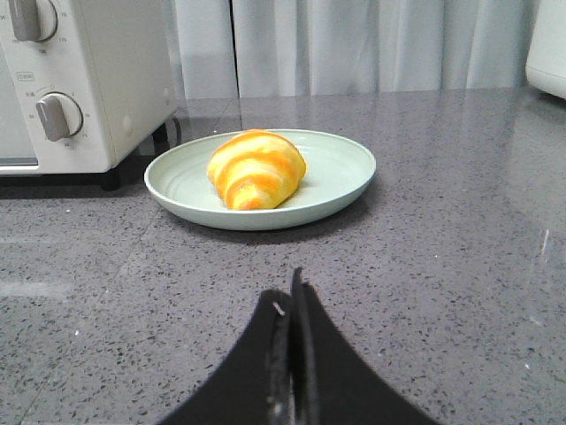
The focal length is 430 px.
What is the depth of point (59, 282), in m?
0.28
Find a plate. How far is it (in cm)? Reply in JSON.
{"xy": [341, 178], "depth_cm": 39.3}
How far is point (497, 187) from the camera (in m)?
0.38
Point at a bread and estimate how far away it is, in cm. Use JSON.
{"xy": [256, 168], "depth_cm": 33.8}
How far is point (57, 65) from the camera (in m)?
0.34
